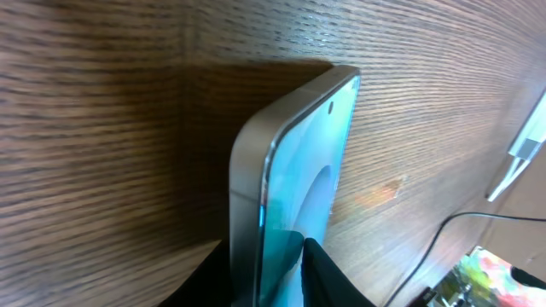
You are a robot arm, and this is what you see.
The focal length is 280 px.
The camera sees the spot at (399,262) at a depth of 29.4 cm.
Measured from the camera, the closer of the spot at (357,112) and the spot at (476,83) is the spot at (357,112).
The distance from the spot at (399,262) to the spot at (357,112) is 24.1 cm.
